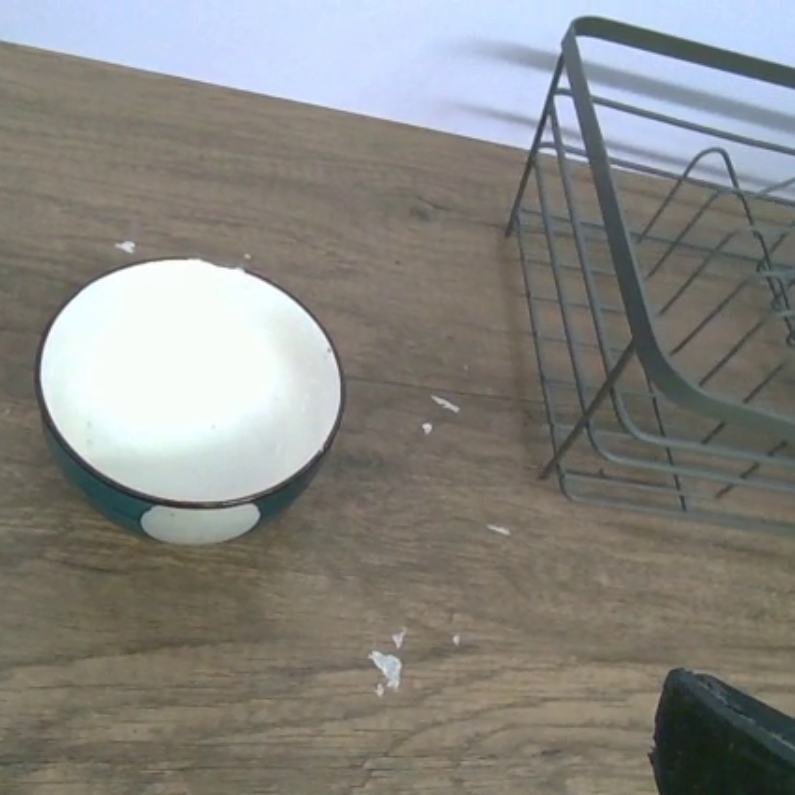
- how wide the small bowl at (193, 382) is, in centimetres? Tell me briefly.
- The span of the small bowl at (193, 382) from edge to edge is 11.4 centimetres.
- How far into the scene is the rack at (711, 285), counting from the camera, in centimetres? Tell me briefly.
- Along the camera's viewing axis, the rack at (711, 285) is 46.7 centimetres out.
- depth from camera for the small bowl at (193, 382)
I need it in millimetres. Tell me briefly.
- The distance from the camera to the small bowl at (193, 382) is 321 millimetres.
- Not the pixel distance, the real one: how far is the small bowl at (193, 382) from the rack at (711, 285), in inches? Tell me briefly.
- The straight-line distance between the small bowl at (193, 382) and the rack at (711, 285) is 13.8 inches.
